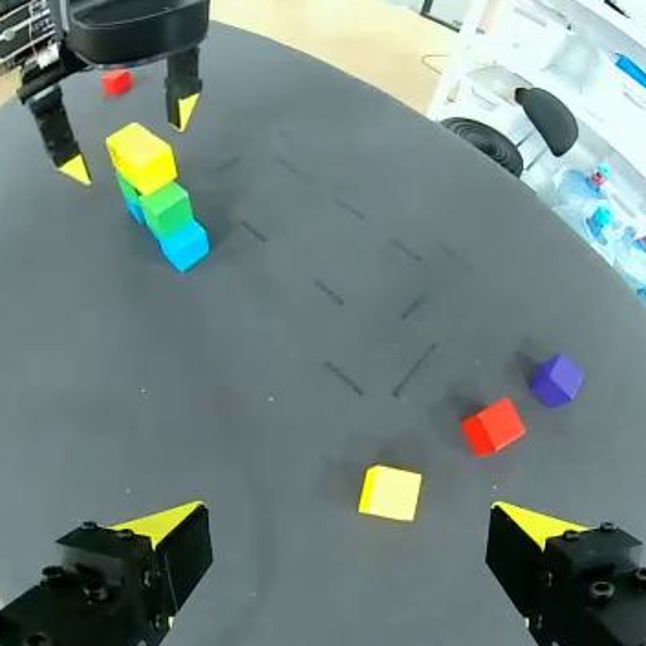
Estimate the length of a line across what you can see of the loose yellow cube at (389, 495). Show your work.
True size ~ 3.2 cm
Edges: (385, 519), (395, 468)
Size in the image = sqrt((395 - 385)**2 + (519 - 468)**2) = 52 px
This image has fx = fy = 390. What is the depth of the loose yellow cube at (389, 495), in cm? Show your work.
Distance from the camera = focal length * true size / size in the image = 390 * 3.2 / 52 = 24.0 cm
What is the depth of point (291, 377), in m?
0.274
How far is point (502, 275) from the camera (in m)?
0.345
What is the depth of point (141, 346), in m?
0.258
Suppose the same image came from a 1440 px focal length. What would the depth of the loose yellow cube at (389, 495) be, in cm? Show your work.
Distance from the camera = focal length * true size / size in the image = 1440 * 3.2 / 52 = 88.6 cm
